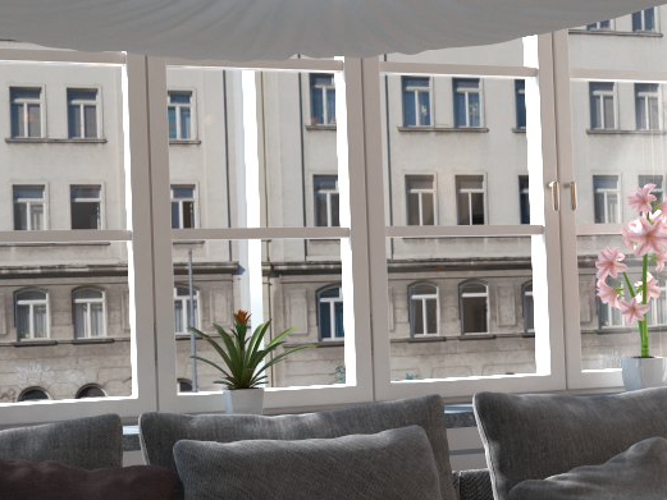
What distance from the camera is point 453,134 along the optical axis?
53.6 m

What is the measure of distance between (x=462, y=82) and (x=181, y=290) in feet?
56.7

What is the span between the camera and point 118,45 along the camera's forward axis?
1398 millimetres

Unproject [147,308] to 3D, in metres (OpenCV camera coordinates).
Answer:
(-0.55, 0.18, 3.36)

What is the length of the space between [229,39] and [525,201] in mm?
52140

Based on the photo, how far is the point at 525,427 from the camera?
9.96 ft

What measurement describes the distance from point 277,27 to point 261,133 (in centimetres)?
5396

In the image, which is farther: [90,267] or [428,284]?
[90,267]

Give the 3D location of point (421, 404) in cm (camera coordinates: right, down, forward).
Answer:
(24, 41, 302)

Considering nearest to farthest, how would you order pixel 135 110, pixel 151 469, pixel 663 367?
pixel 151 469, pixel 135 110, pixel 663 367

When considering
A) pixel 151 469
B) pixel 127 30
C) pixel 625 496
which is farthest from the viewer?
pixel 625 496

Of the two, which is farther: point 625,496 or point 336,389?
point 336,389

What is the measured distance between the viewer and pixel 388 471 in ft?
8.98

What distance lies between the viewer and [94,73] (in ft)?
189

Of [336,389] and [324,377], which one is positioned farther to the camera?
[324,377]

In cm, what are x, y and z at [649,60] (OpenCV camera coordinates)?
(1431, -856, 5188)

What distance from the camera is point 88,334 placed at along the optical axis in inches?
2236

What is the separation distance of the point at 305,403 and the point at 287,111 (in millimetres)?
51840

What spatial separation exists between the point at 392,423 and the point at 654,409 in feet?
2.58

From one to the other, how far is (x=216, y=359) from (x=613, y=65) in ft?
77.5

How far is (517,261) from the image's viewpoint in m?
52.5

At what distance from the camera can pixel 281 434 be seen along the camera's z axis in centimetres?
285

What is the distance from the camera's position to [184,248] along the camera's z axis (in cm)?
5707
